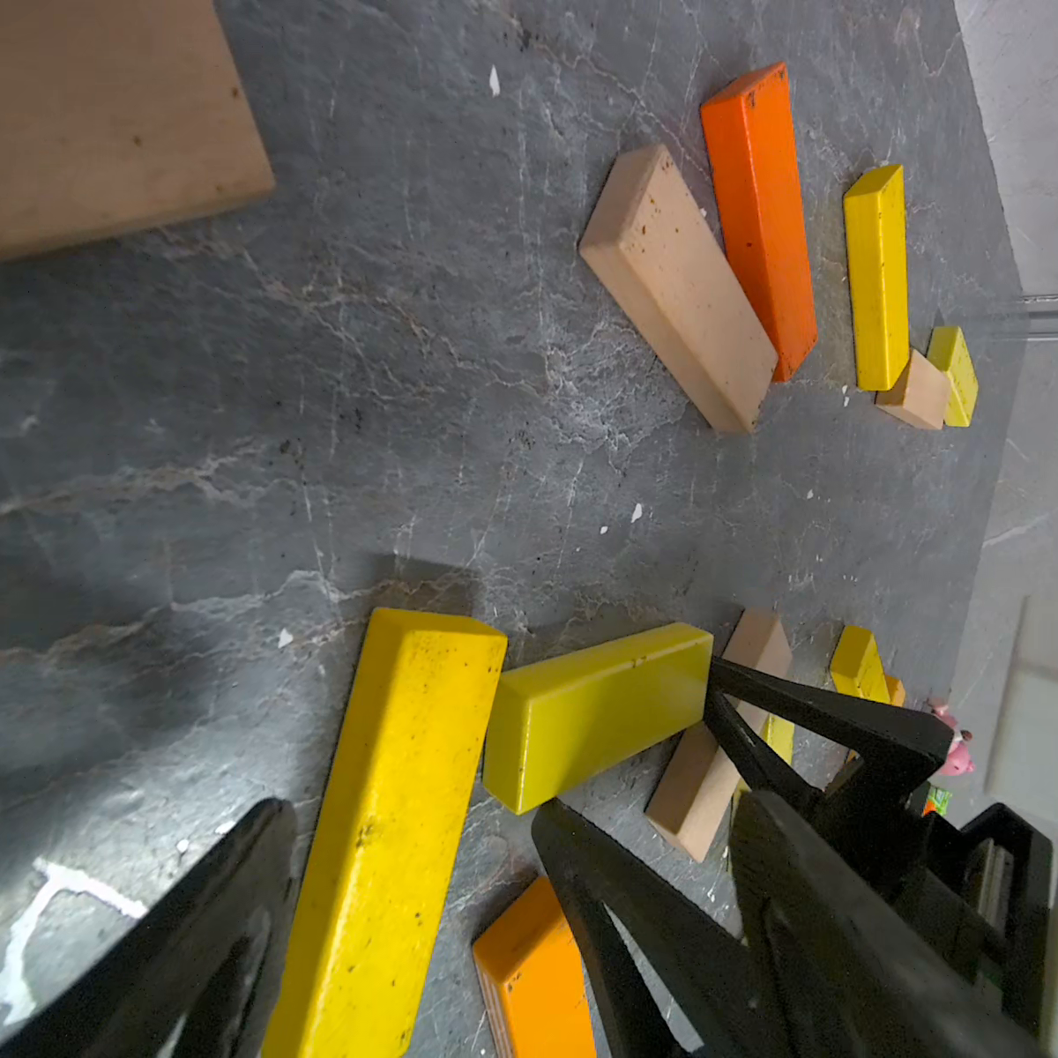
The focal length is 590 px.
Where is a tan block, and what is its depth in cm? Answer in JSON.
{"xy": [651, 251], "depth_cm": 14.7}
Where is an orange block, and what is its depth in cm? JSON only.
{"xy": [744, 115], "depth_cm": 16.8}
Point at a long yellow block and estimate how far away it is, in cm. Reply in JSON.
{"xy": [874, 204], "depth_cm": 24.6}
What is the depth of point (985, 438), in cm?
53.8
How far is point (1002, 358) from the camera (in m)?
0.538
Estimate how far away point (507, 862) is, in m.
0.166
